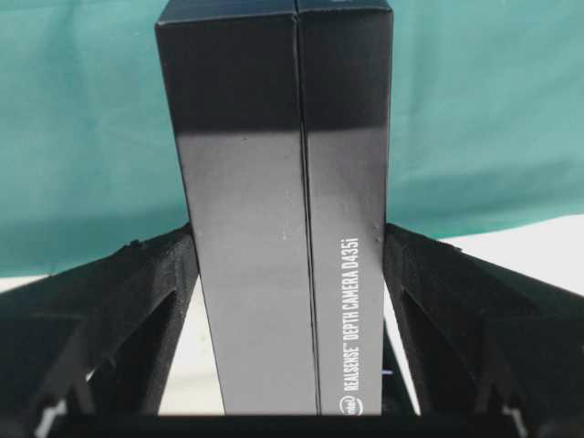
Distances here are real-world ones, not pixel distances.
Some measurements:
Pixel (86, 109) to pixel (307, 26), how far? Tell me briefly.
381 mm or so.

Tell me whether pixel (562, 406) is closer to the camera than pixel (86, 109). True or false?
True

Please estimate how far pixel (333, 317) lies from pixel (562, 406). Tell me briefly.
Around 87 mm.

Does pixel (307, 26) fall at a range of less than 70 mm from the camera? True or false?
False

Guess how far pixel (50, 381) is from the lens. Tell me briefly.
Close to 90 mm.

